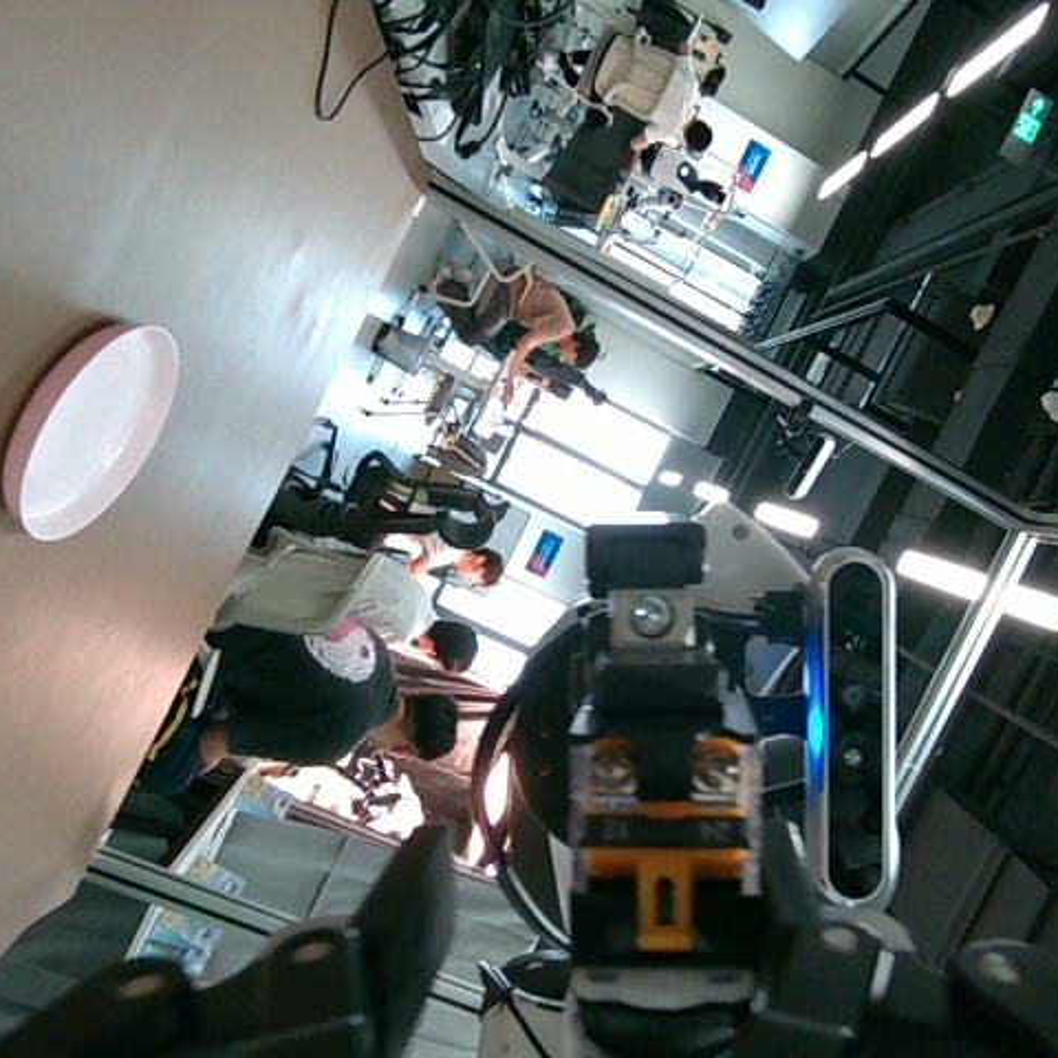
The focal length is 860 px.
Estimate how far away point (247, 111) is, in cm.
68.3
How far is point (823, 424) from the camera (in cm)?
145.8
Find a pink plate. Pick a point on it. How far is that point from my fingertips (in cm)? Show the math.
Where the fingertips would meet: pixel (601, 861), depth ≈ 16.4 cm
Pink plate: pixel (91, 419), depth ≈ 66.1 cm
Forward = object depth − fingertip depth = 66.1 − 16.4 = 49.7 cm
Right of the fingertips ≈ -43.0 cm
Down from the fingertips ≈ -15.5 cm
Distance = √(forward² + right² + down²) = √(49.7² + (-43.0)² + (-15.5)²) = 67.5 cm
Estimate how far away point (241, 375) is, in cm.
96.6
